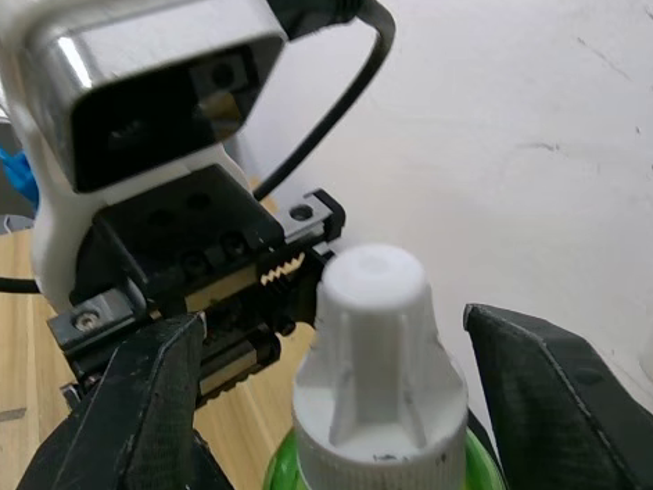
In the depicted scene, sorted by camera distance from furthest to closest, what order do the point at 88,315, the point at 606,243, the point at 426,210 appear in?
the point at 426,210 → the point at 606,243 → the point at 88,315

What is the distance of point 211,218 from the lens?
129 millimetres

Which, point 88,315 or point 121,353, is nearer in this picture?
point 121,353

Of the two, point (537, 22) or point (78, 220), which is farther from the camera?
point (537, 22)

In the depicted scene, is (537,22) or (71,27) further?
(537,22)

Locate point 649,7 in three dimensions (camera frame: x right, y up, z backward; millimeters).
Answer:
(110, 81, -195)

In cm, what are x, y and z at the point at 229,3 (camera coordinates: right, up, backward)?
(-1.6, 3.9, -9.0)

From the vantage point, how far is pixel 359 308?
80 millimetres

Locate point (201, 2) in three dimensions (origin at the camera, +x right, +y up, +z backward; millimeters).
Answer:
(-20, 39, -88)

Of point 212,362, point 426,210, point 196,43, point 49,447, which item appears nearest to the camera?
point 49,447

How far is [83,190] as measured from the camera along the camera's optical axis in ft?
0.372

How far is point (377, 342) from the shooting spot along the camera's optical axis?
0.267 ft

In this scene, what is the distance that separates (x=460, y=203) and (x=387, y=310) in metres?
0.253

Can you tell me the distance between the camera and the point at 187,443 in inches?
3.20

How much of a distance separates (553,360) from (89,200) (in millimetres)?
103

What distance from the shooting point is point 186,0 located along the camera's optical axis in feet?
0.287

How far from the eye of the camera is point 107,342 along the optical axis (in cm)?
11.6

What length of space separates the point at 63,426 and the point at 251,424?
313 mm

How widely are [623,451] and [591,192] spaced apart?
19.5 cm

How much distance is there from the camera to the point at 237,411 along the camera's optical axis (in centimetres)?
37.0

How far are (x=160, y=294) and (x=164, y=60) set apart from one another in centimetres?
5.2

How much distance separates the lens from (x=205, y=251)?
0.403ft

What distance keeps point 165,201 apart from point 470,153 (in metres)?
0.212
